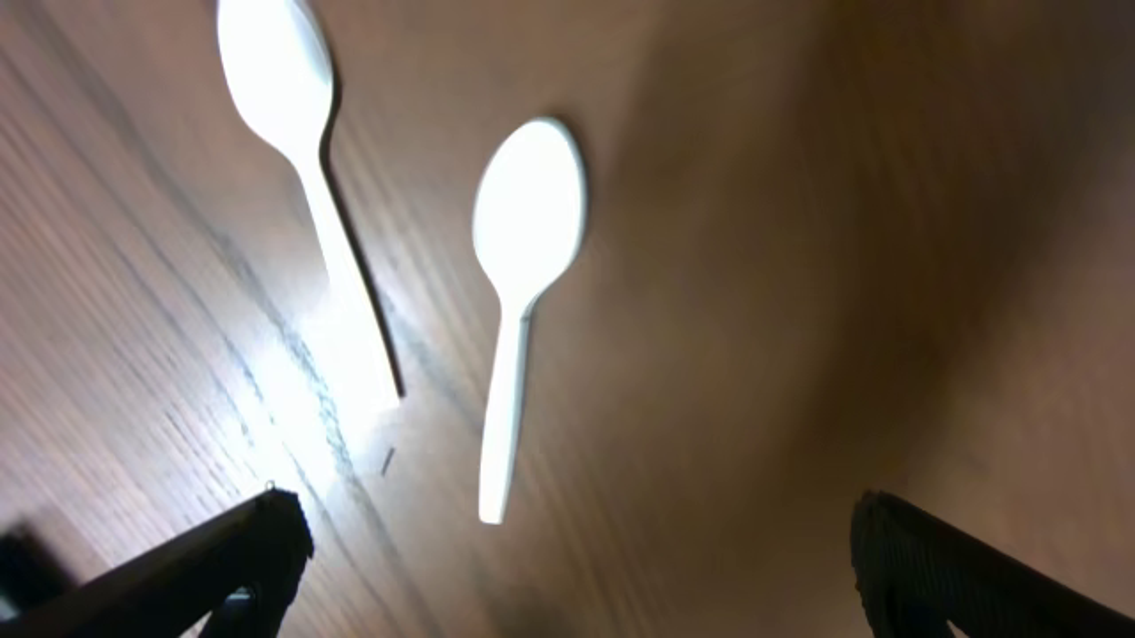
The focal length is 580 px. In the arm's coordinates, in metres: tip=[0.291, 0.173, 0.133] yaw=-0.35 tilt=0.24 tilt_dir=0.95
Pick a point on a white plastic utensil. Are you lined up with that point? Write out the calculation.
White plastic utensil: pixel (529, 210)
Going straight down, the gripper lands at: (545, 323)
Error right in the image ≈ -0.006 m
Error up in the image ≈ 0.047 m
Image right, in the arm's axes = (cos(yaw), sin(yaw)) = (cos(-0.35), sin(-0.35)) = (0.939, -0.343)
Image up, in the arm's axes = (-sin(yaw), cos(yaw)) = (0.343, 0.939)
Move = error right * image right + error up * image up = -0.006 * (0.939, -0.343) + 0.047 * (0.343, 0.939) = (0.010, 0.046) m
New position = tip + move = (0.291, 0.173) + (0.010, 0.046) = (0.301, 0.219) m
Length of the move = sqrt(0.010^2 + 0.046^2) = 0.047 m
Lined up (within 0.02 m)? 0.047 >= 0.02, so no
